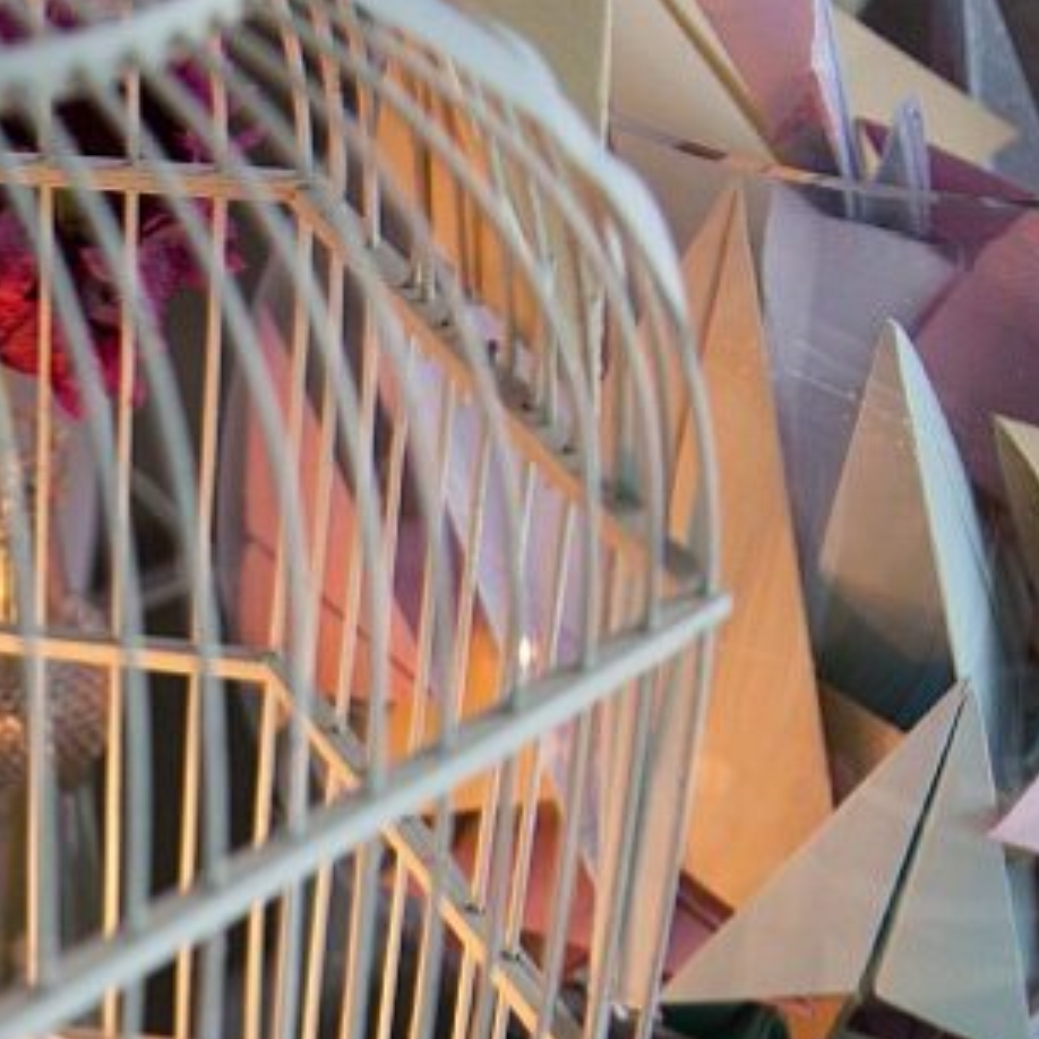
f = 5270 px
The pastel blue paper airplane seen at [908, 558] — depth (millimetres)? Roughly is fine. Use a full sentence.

The distance between the camera and the pastel blue paper airplane seen at [908, 558] comes out to 870 millimetres.

